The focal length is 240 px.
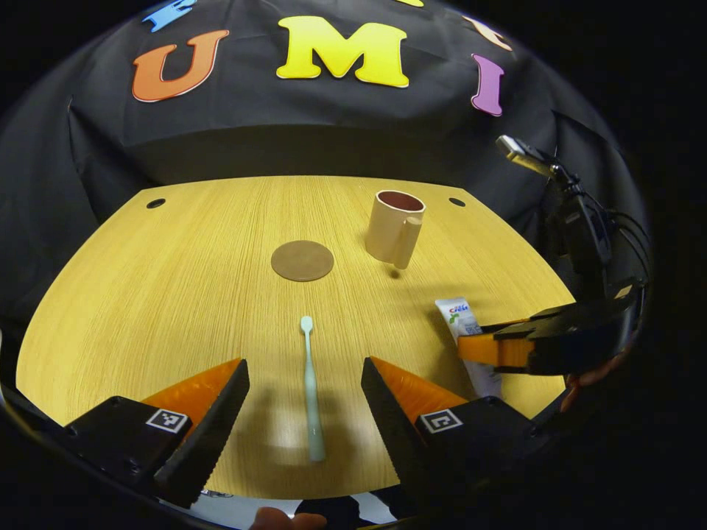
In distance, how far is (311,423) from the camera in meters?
0.161

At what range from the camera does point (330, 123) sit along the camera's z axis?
53.9cm

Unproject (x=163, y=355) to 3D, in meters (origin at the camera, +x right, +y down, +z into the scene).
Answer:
(-0.200, 0.113, 0.175)

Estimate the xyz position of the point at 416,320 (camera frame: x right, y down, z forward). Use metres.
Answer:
(0.080, 0.076, 0.279)

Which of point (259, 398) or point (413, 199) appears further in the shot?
point (413, 199)

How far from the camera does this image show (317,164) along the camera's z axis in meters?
0.629

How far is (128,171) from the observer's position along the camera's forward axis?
424 mm

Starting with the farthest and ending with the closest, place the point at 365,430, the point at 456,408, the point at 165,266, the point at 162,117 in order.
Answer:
the point at 162,117
the point at 165,266
the point at 365,430
the point at 456,408

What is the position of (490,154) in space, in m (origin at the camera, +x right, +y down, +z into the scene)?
(0.529, -0.457, 0.674)

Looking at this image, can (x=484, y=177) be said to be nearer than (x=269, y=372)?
No

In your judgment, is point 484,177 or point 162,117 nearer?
point 162,117

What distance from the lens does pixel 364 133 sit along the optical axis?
0.584 meters

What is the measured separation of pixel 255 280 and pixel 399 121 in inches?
25.02

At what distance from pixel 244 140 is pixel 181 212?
29.1cm

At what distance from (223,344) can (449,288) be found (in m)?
0.312

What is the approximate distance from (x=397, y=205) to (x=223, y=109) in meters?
0.538

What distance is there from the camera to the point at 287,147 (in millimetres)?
564

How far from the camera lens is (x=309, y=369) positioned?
20.4 cm

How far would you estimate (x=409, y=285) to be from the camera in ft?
1.068

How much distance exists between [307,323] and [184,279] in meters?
0.191

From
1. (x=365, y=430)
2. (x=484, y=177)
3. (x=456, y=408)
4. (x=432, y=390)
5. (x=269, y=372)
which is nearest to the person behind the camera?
(x=456, y=408)

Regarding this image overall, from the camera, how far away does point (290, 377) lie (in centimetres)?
19.8

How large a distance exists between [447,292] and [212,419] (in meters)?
0.326
